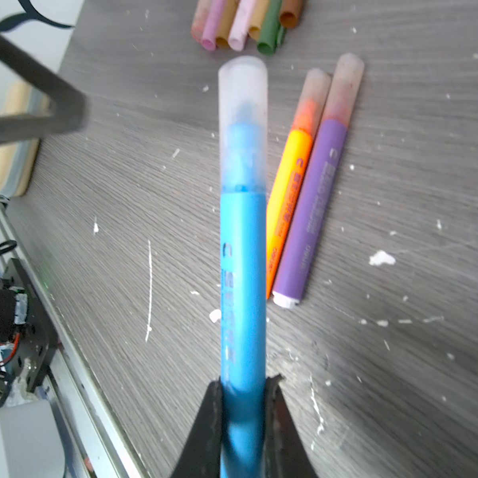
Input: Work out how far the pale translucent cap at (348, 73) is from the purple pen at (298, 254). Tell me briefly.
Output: 9.9 centimeters
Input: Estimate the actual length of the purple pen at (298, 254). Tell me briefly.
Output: About 13.7 centimeters, I think.
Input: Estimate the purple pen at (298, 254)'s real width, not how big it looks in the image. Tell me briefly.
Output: 1.6 centimeters
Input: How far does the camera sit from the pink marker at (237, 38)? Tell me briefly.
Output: Close to 20.5 centimeters.
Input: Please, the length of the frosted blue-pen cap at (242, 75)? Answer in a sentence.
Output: I'd guess 3.7 centimeters.
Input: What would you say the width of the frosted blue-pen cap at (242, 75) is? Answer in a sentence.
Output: I'd estimate 1.4 centimeters.
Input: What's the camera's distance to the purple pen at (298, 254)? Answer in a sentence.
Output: I'd estimate 14.3 centimeters.
